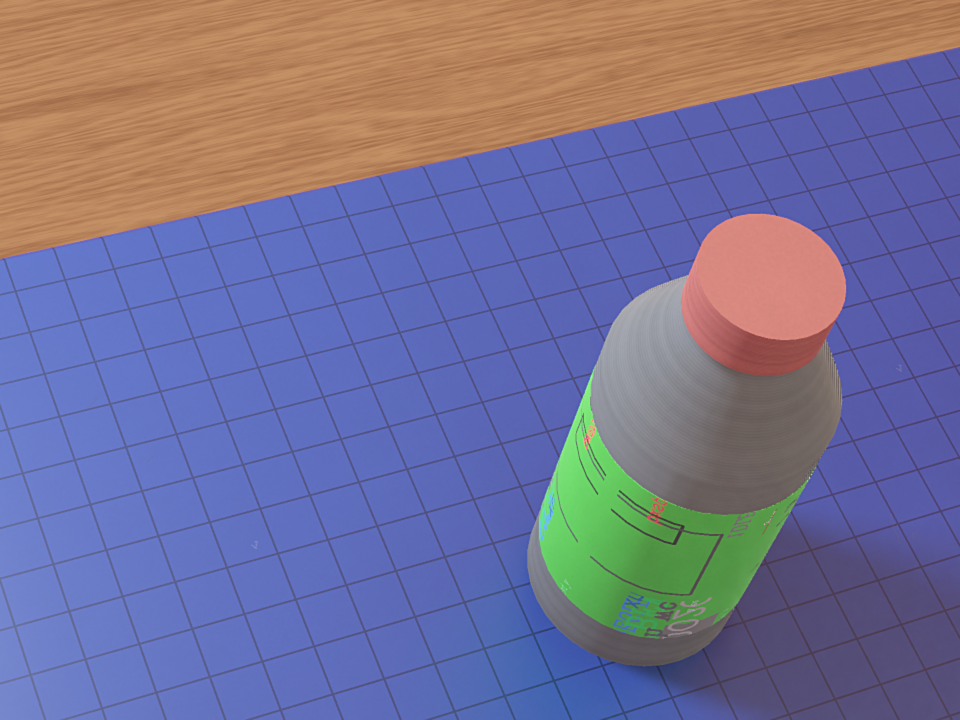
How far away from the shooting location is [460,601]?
53.1cm

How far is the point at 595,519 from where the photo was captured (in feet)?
1.608

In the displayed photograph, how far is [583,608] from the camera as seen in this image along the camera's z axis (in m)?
0.516

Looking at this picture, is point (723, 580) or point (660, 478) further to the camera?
point (723, 580)

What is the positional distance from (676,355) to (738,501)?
0.035 metres

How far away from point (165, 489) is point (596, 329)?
120 millimetres

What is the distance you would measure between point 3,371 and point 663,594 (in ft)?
0.553

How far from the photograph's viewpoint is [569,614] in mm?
523

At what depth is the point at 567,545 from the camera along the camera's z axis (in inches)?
19.97

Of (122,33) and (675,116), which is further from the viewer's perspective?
(122,33)

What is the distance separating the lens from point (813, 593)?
54.8 centimetres

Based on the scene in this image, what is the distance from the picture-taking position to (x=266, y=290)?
0.569 m

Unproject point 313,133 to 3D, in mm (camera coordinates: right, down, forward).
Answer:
(-121, -165, 1649)

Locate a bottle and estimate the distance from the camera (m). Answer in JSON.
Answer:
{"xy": [691, 445], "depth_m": 0.455}

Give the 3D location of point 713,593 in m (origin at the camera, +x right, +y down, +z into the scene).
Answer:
(0.052, 0.052, 0.502)

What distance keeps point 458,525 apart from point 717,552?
8.1 cm

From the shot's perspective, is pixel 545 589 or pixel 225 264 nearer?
pixel 545 589

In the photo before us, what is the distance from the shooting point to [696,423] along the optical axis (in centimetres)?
45.3
